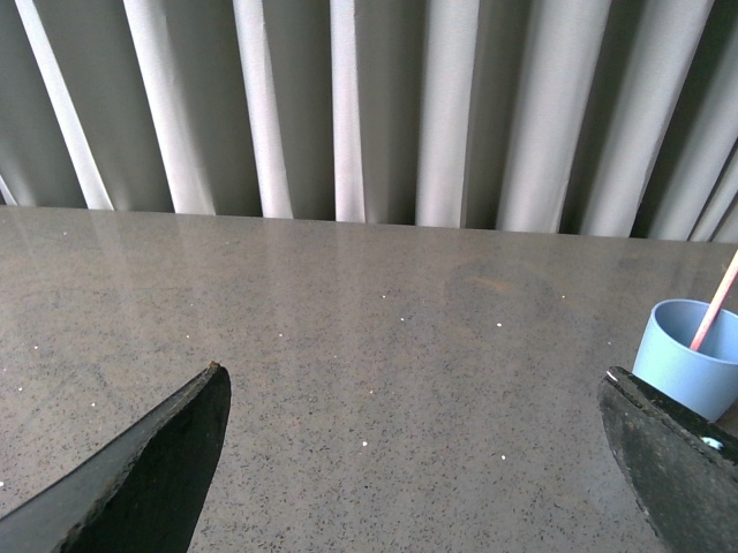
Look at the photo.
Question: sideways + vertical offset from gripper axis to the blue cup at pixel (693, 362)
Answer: 22.6 centimetres right and 14.4 centimetres down

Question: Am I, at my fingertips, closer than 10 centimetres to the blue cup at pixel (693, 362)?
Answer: no

